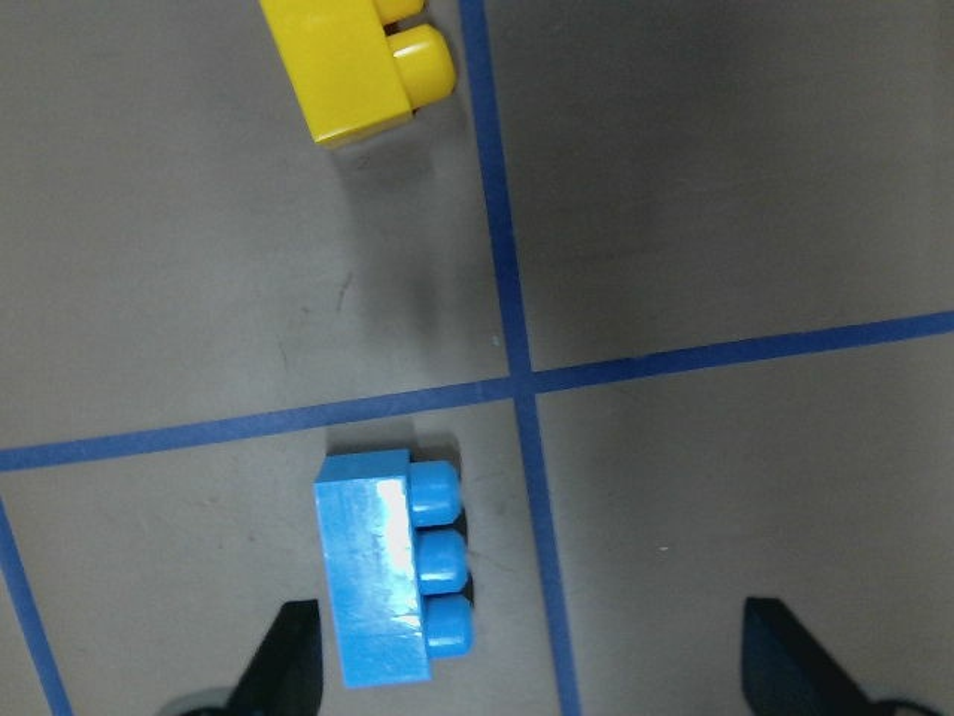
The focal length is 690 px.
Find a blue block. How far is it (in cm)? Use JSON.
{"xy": [395, 567], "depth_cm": 27.7}
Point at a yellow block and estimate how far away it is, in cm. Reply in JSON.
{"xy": [362, 78], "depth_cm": 23.6}
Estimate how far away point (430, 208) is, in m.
0.276
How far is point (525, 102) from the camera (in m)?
0.268
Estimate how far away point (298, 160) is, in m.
0.269
